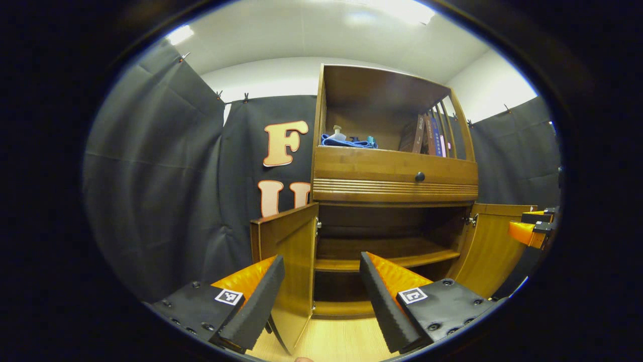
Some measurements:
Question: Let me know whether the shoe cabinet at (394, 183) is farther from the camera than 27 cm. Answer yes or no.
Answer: yes

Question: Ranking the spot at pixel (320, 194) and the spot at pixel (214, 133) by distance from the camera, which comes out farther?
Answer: The spot at pixel (214, 133), I'd say.

